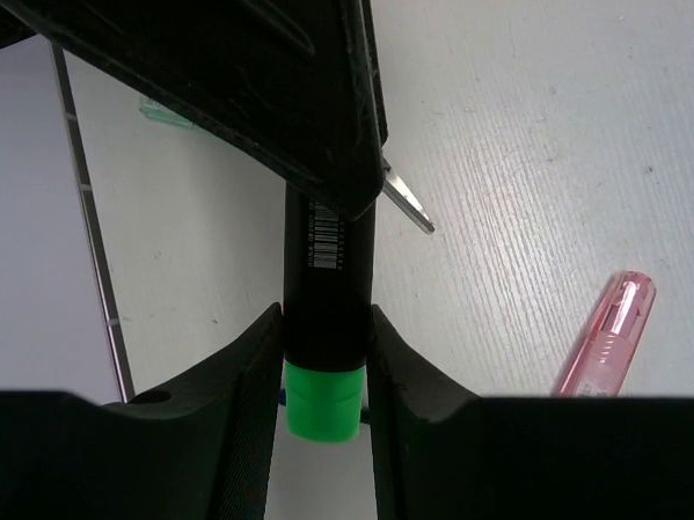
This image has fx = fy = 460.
How far is the spot at pixel column 520, row 304 from where the picture was taken? Tell me briefly.
Maybe 26.2 centimetres.
which one closer to camera, the spot at pixel column 535, row 99 or the spot at pixel column 233, row 412? Tell me briefly.
It looks like the spot at pixel column 233, row 412 is nearer.
Would you say the spot at pixel column 470, row 430 is behind the spot at pixel column 359, row 278, depth-wise, from the camera's view? Yes or no?
No.
which is nearer, the spot at pixel column 269, row 58 or the spot at pixel column 363, row 482
Tell me briefly.
The nearer one is the spot at pixel column 269, row 58.
